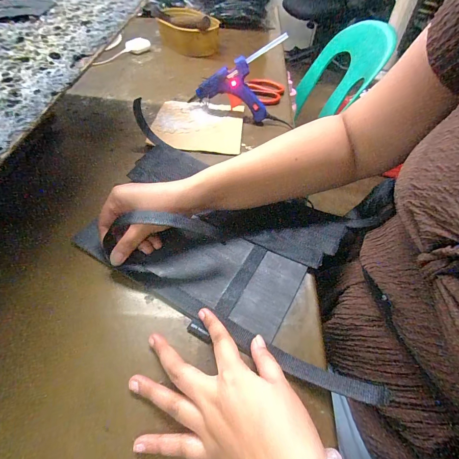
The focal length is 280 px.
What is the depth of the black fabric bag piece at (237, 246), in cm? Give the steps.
Edges: (136, 99), (387, 401)
Physical span ≈ 48.6 cm
Span in pixels = sqrt((387 - 136)^2 + (401 - 99)^2) = 393 px
Depth = focal length * physical span / span in pixels = 280 * 48.6 / 393 = 34.6 cm
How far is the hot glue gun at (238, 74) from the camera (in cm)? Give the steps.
Edges: (285, 32), (255, 123)
Physical span ≈ 16.8 cm
Span in pixels = sqrt((285 - 255)^2 + (123 - 32)^2) = 96 px
Depth = focal length * physical span / span in pixels = 280 * 16.8 / 96 = 49.0 cm
